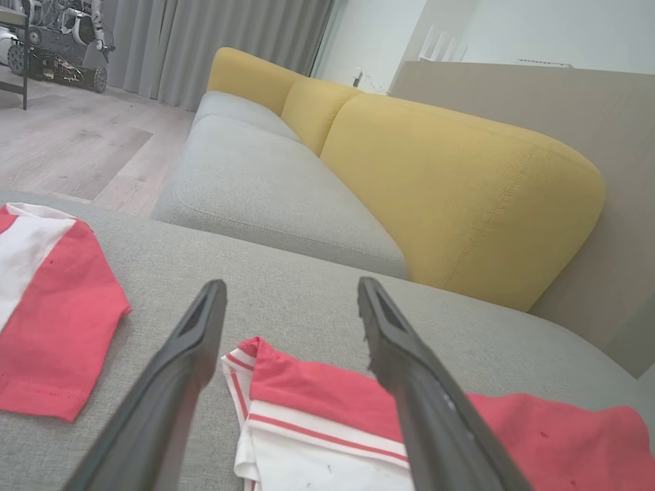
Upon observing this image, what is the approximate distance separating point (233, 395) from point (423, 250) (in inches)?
26.56

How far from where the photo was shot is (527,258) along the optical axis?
76.1 cm

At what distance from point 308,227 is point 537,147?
0.472 m

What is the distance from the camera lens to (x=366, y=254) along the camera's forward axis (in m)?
0.724

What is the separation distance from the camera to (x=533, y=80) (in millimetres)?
1068

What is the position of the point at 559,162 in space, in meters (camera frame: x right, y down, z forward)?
(0.448, -0.160, 0.693)

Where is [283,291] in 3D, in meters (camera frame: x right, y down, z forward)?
(-0.049, 0.052, 0.367)

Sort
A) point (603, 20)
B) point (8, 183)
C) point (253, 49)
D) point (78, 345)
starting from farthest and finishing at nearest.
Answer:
point (253, 49)
point (603, 20)
point (8, 183)
point (78, 345)

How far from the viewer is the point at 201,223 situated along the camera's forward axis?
23.05 inches

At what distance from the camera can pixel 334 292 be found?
0.411 metres

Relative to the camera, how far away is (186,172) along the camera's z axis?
702 millimetres

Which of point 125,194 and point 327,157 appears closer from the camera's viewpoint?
point 125,194

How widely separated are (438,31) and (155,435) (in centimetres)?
215.2

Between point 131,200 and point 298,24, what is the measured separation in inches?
115.55

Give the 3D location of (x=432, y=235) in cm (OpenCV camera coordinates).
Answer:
(24.2, -2.2, 81.0)

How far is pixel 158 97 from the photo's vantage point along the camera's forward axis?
126.48 inches

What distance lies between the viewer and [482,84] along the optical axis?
1.267 m

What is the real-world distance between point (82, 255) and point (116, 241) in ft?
0.331

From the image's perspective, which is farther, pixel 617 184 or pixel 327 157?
pixel 327 157

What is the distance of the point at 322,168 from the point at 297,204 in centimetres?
55.2

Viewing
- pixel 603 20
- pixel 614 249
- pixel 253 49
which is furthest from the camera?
pixel 253 49

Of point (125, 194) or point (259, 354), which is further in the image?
point (125, 194)

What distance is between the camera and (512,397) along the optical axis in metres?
0.315
